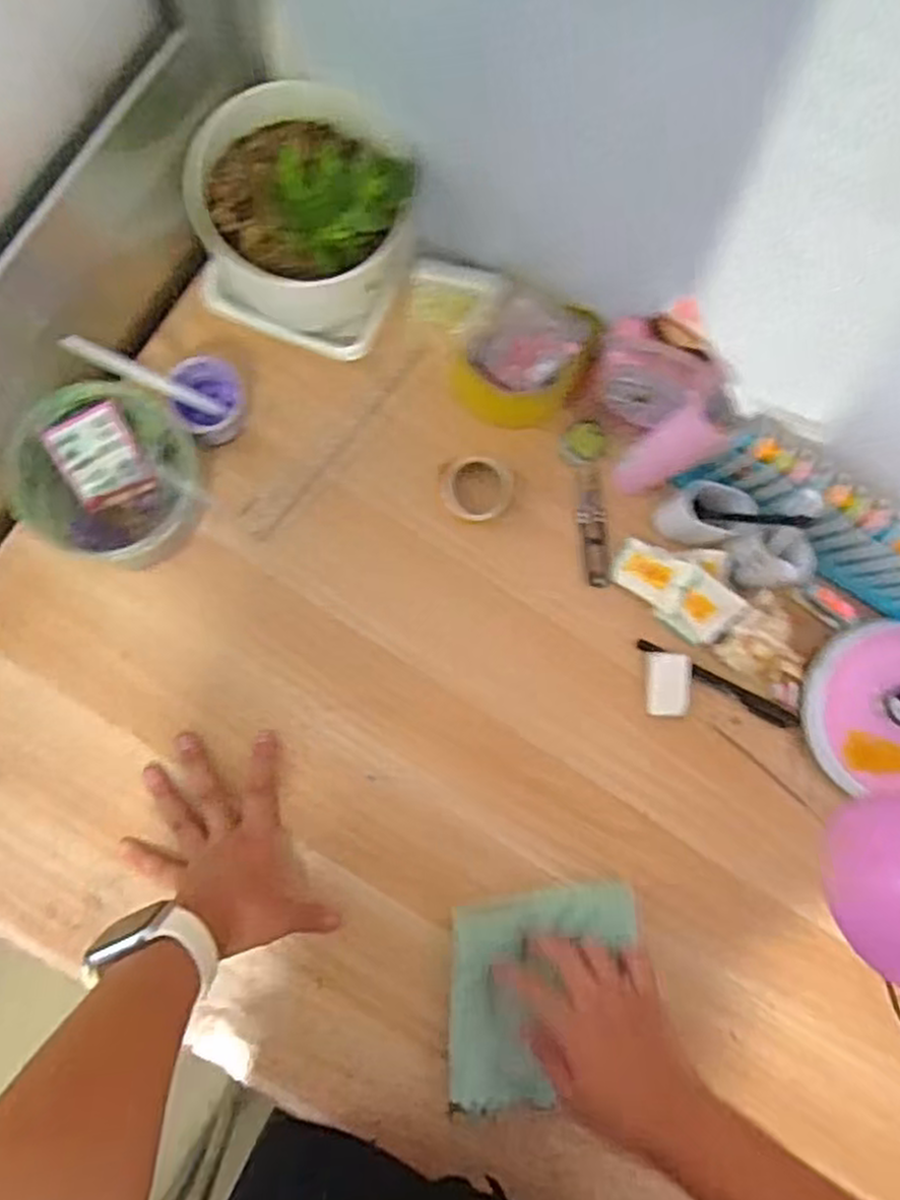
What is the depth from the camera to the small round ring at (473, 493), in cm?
60.2
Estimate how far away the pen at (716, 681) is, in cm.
61.4
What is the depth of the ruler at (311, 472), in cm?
60.1
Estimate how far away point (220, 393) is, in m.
0.550
